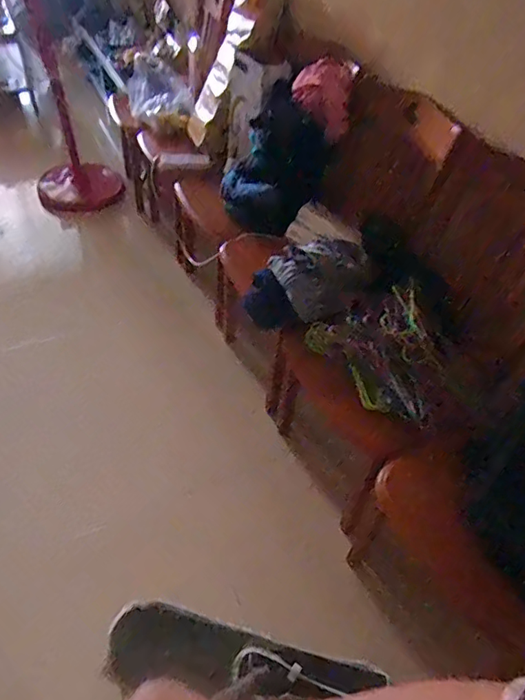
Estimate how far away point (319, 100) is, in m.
1.482
